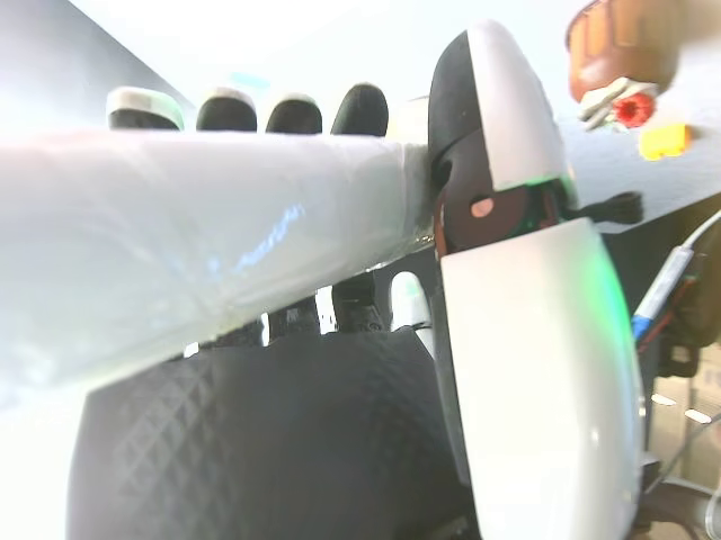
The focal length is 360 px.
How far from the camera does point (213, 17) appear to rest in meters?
0.232

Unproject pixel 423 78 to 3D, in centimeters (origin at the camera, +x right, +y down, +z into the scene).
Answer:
(4.9, -17.4, 29.0)

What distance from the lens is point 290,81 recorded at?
29.9 cm

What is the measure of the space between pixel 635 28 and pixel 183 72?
320mm

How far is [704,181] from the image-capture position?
388 millimetres

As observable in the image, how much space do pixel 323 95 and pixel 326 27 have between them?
86mm

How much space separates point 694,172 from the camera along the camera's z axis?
1.230 feet

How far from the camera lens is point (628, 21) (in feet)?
0.609

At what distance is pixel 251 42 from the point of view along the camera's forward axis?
25.1cm

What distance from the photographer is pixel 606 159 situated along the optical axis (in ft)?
1.284

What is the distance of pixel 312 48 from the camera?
259 millimetres

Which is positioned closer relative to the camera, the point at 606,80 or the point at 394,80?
the point at 606,80

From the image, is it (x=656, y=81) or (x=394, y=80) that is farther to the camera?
(x=394, y=80)

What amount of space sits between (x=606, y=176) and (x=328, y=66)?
0.369 metres

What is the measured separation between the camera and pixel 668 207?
1.624 feet

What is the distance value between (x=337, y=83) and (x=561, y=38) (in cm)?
17.2

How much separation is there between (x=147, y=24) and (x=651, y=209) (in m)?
0.664

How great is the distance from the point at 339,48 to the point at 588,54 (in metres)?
0.165

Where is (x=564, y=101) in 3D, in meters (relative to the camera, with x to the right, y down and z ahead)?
(0.173, -0.161, 0.297)

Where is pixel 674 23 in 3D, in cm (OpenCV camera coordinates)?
(18.7, -16.1, 19.9)
